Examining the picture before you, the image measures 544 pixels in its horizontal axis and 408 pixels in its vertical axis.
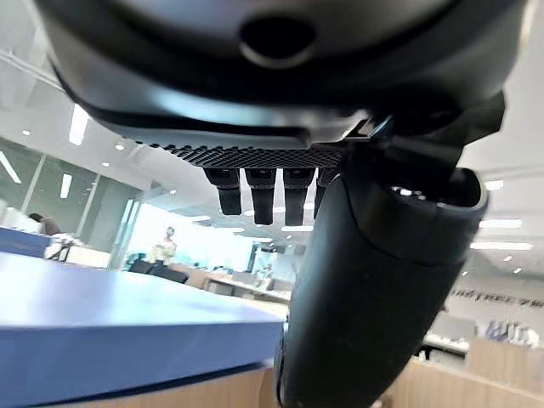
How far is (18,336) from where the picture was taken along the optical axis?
0.357 feet

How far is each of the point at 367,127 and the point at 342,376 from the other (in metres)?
0.068

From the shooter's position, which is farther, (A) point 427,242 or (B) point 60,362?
(B) point 60,362

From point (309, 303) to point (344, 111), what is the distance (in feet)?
0.162

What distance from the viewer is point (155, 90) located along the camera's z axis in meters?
0.051

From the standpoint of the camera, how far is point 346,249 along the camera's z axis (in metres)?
0.060

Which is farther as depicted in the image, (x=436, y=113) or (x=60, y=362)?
(x=60, y=362)

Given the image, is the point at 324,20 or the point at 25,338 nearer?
the point at 324,20

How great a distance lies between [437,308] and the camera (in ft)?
0.201

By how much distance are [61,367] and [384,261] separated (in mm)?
155

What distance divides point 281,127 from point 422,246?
0.041 m

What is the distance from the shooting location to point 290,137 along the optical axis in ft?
0.204

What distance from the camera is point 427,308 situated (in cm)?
6.1

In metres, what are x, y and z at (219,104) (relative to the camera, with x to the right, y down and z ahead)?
(-0.013, -0.022, 0.053)

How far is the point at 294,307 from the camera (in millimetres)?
78

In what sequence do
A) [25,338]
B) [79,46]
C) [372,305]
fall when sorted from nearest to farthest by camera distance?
[79,46]
[372,305]
[25,338]

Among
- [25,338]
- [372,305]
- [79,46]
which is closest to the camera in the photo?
[79,46]

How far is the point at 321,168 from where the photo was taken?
0.107 metres

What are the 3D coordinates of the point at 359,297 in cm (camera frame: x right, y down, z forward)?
(1.8, 2.0, 6.3)

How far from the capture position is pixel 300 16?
0.137 ft

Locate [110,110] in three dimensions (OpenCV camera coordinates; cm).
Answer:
(-3.9, -2.3, 5.8)

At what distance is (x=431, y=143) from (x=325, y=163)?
0.147 feet
